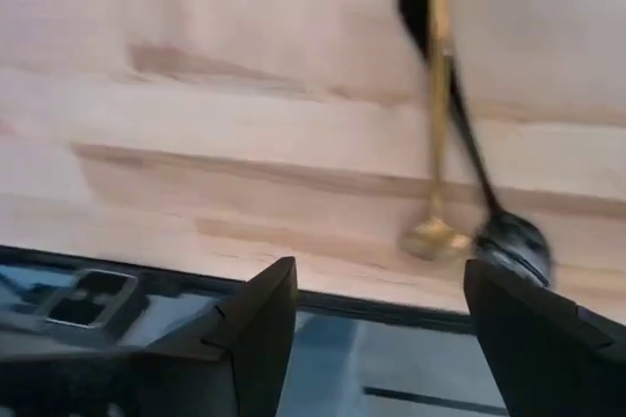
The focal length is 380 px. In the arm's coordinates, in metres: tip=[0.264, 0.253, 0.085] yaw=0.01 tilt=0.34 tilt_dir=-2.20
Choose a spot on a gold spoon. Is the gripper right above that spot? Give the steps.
Gold spoon: at (437, 138)
Spot straight below the gripper: (417, 136)
Error right in the picture ≈ 0.010 m
Error up in the picture ≈ 0.000 m
Picture right, in the arm's axes = (cos(yaw), sin(yaw)) = (cos(0.01), sin(0.01)) = (1.000, 0.010)
Picture up, in the arm's axes = (-sin(yaw), cos(yaw)) = (-0.010, 1.000)
Move = error right × picture right + error up × picture up = 0.010 × (1.000, 0.010) + 0.000 × (-0.010, 1.000) = (0.010, 0.000) m
Goal = tip + move = (0.264, 0.253) + (0.010, 0.000) = (0.274, 0.253) m
Length of the move = √(0.010² + 0.000²) = 0.010 m
Lined up (within 0.02 m)? 0.010 < 0.02, so yes
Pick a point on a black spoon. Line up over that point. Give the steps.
Black spoon: at (504, 232)
Spot straight below the gripper: (417, 136)
Error right in the picture ≈ 0.051 m
Error up in the picture ≈ -0.045 m
Picture right, in the arm's axes = (cos(yaw), sin(yaw)) = (cos(0.01), sin(0.01)) = (1.000, 0.010)
Picture up, in the arm's axes = (-sin(yaw), cos(yaw)) = (-0.010, 1.000)
Move = error right × picture right + error up × picture up = 0.051 × (1.000, 0.010) + (-0.045) × (-0.010, 1.000) = (0.051, -0.044) m
Goal = tip + move = (0.264, 0.253) + (0.051, -0.044) = (0.315, 0.209) m
Length of the move = √(0.051² + (-0.044)²) = 0.067 m
Lined up already (within 0.02 m)? 0.067 ≥ 0.02, so no
